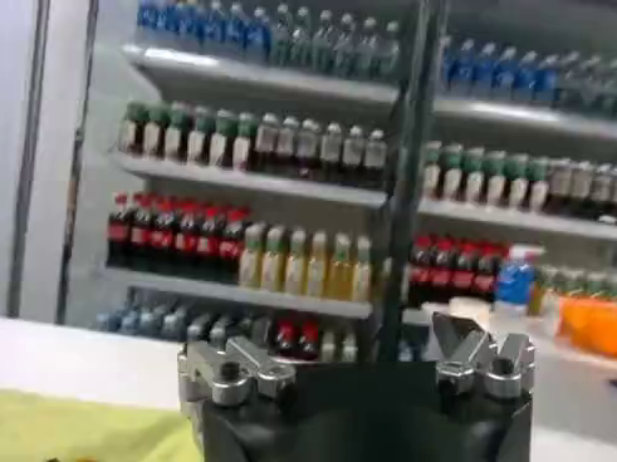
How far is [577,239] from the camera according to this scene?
4.968 feet

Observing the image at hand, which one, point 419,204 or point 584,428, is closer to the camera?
point 584,428

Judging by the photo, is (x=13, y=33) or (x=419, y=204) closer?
(x=419, y=204)

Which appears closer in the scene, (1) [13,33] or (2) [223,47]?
(2) [223,47]

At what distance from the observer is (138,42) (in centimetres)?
141.3

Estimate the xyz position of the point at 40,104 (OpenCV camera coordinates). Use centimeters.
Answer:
(-120.7, -57.0, 198.4)

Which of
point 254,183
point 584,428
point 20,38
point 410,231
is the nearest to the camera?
point 584,428

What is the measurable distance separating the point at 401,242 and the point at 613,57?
103.4 cm

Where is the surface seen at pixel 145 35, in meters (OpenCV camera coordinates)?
(-0.531, -0.638, 1.411)

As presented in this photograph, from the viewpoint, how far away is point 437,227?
1503 millimetres

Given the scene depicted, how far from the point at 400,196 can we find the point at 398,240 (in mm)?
126

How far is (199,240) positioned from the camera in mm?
1351

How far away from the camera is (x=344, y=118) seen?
1.552 m

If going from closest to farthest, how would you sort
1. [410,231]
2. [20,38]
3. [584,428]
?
[584,428] → [410,231] → [20,38]

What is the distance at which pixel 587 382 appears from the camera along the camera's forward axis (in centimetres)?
65.4

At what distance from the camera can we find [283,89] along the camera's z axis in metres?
1.411

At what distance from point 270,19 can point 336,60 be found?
0.245 metres

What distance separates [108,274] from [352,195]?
0.802m

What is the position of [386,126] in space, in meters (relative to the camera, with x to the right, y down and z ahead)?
(0.286, -0.382, 1.507)

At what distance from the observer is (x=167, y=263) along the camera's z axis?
1386mm

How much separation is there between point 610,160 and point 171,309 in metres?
1.694

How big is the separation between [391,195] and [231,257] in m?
0.543

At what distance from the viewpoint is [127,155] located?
1.384m
